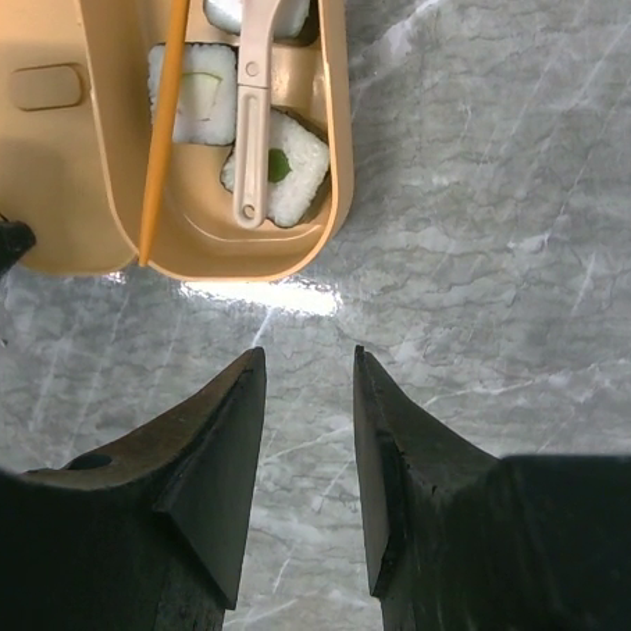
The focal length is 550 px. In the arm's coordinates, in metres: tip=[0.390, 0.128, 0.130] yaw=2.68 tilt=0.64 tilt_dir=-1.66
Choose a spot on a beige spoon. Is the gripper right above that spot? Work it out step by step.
Beige spoon: pixel (255, 39)
Spot straight below the gripper: (383, 266)
Offset right in the picture ≈ -0.044 m
Offset up in the picture ≈ 0.094 m
Picture right, in the arm's axes = (cos(yaw), sin(yaw)) = (cos(2.68), sin(2.68)) = (-0.895, 0.445)
Picture up, in the arm's axes = (-sin(yaw), cos(yaw)) = (-0.445, -0.895)
Move = offset right * picture right + offset up * picture up = -0.044 * (-0.895, 0.445) + 0.094 * (-0.445, -0.895) = (-0.002, -0.104) m
New position = tip + move = (0.390, 0.128) + (-0.002, -0.104) = (0.388, 0.024) m
Length of the move = sqrt((-0.002)^2 + (-0.104)^2) = 0.104 m
Lined up (within 0.02 m)? 0.104 >= 0.02, so no
